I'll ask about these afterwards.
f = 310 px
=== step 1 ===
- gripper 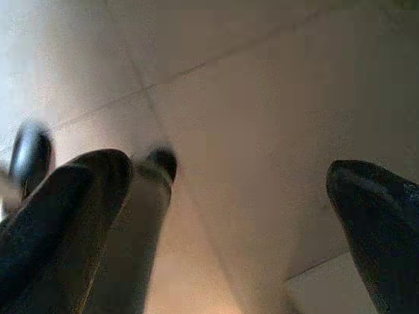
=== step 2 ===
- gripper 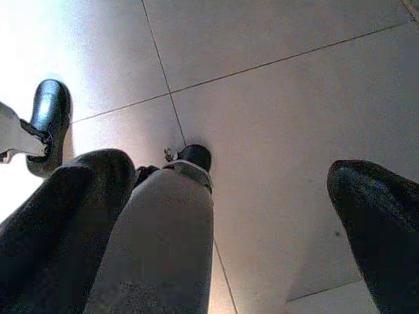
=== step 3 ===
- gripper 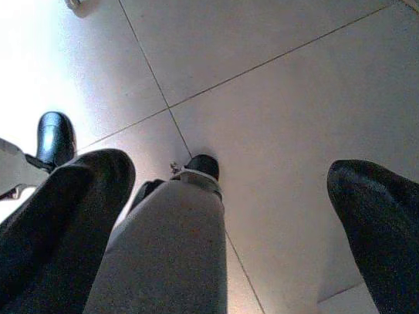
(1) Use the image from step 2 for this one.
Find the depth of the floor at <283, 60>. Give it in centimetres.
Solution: 58.5 cm
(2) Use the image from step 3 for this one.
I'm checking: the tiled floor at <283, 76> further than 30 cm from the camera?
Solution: yes
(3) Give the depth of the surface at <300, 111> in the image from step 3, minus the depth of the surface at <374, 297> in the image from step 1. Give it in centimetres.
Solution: 51.1 cm
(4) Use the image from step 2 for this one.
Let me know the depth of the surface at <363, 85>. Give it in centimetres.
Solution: 59.2 cm
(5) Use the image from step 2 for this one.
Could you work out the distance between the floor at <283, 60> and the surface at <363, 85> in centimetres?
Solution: 16.1 cm
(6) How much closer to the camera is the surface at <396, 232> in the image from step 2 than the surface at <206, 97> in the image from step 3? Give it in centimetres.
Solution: 52.2 cm
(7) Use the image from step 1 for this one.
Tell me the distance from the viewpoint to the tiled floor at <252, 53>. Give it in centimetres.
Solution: 60.6 cm
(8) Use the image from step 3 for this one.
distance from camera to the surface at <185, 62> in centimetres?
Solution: 58.8 cm
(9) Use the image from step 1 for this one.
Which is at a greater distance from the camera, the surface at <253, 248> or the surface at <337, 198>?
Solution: the surface at <253, 248>
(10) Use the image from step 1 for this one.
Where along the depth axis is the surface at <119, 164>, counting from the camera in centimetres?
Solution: 9.4 cm
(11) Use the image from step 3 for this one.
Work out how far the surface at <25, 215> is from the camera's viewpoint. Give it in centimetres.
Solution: 6.2 cm
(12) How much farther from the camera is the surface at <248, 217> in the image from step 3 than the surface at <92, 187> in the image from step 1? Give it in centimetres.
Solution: 53.4 cm
